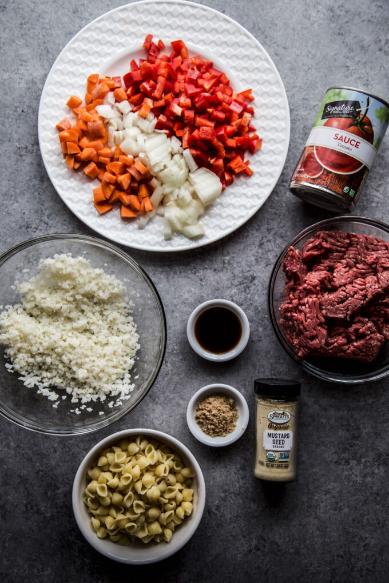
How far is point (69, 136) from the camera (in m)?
0.621
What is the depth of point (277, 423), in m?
0.599
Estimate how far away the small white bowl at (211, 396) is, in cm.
62.1
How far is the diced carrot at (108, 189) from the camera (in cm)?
62.7
